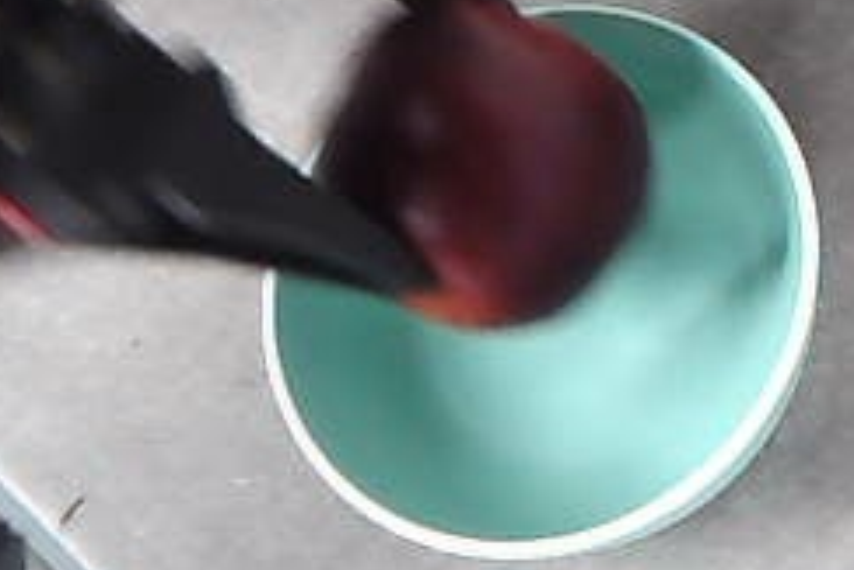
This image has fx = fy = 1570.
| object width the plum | 2.2 in |
